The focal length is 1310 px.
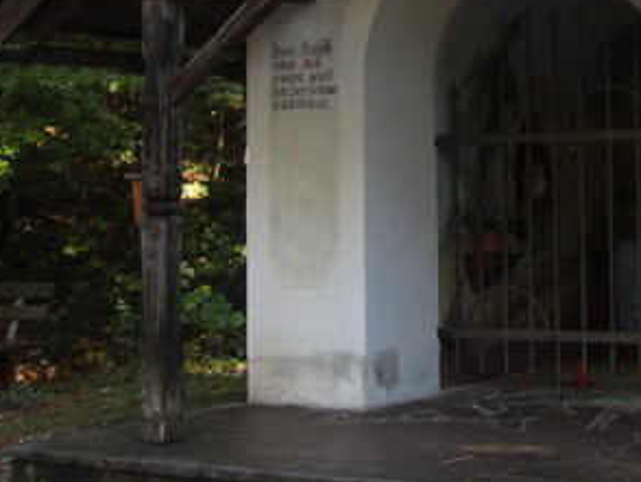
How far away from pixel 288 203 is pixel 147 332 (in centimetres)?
149

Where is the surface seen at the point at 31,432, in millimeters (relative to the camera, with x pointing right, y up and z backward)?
(-1835, -1216, -8854)

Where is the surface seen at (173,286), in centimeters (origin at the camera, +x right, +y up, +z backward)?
(-73, -22, -676)

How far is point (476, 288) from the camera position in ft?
28.9

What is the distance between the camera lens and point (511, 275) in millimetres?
9111

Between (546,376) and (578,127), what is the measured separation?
181 cm

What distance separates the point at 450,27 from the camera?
8199 millimetres

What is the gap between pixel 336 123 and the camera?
25.3 feet

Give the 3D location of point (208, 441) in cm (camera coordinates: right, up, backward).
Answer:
(-55, -99, -675)

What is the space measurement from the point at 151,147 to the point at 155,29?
605 mm

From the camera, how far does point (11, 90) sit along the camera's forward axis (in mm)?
9741

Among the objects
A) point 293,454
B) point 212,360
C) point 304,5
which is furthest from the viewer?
point 212,360

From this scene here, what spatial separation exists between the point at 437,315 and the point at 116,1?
8.89 feet

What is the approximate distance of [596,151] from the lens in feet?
32.4

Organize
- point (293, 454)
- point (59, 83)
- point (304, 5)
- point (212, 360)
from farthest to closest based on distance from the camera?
point (212, 360)
point (59, 83)
point (304, 5)
point (293, 454)

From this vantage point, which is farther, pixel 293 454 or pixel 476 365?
pixel 476 365

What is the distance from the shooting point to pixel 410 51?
7964 millimetres

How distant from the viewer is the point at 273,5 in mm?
6626

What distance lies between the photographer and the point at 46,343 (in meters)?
12.6

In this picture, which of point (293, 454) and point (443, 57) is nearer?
point (293, 454)

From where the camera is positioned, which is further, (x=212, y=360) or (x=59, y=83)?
(x=212, y=360)

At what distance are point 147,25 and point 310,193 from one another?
1552mm

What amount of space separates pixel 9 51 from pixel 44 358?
232 inches
